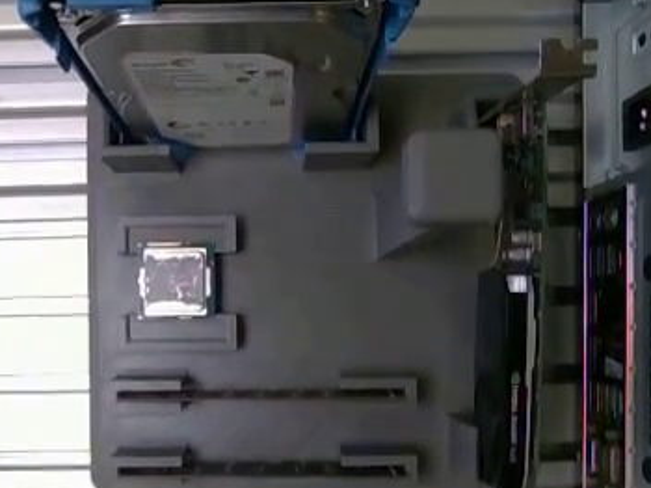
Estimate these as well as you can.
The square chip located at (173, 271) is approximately 0.036 m in width.
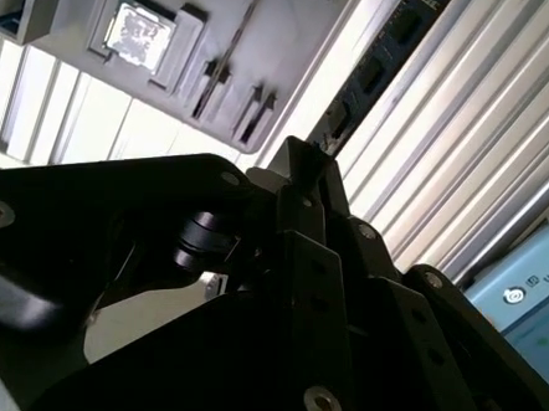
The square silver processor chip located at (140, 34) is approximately 0.037 m in width.
